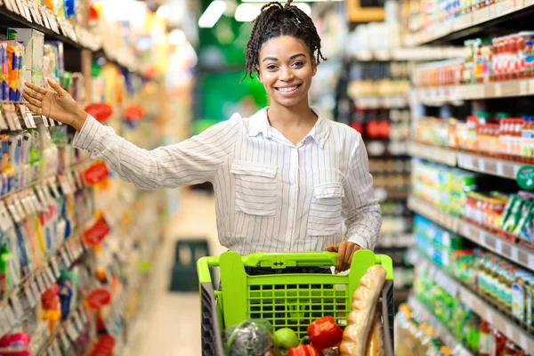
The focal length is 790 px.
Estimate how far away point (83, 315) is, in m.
4.215
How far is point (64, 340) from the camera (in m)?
3.752
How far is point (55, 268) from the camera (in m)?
3.531
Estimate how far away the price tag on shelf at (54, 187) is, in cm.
354.7
